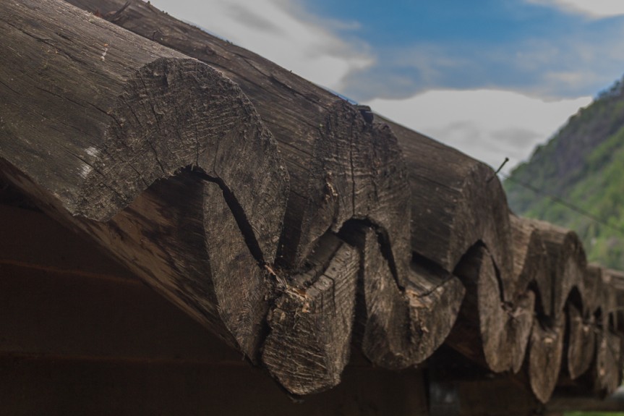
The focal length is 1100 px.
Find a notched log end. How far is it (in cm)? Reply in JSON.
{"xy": [182, 140], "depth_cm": 100.4}
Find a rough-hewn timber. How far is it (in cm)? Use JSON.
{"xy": [314, 320], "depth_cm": 112.6}
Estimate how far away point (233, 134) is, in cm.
103.4
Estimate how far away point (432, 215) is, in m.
1.367
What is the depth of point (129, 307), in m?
1.275
